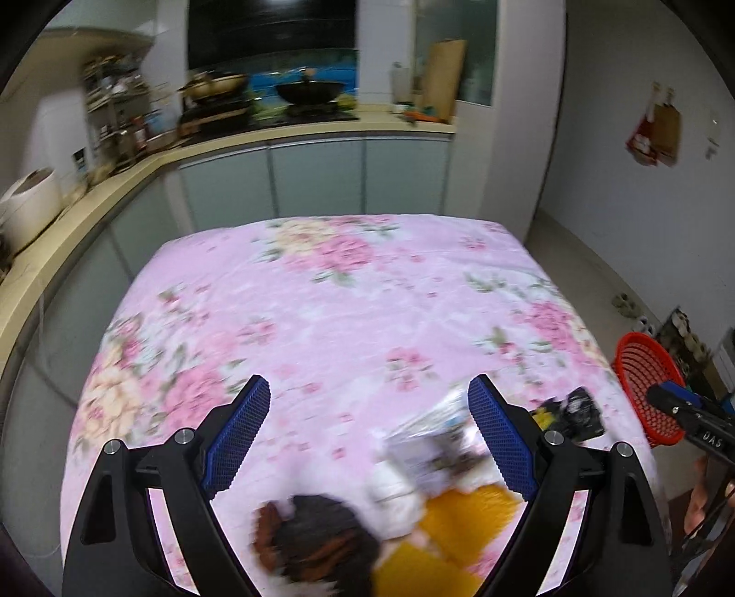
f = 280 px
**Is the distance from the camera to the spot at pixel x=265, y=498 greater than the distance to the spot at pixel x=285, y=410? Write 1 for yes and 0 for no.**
0

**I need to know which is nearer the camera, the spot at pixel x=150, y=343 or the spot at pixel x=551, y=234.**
That's the spot at pixel x=150, y=343.

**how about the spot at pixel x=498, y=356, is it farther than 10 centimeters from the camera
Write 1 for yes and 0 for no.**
1

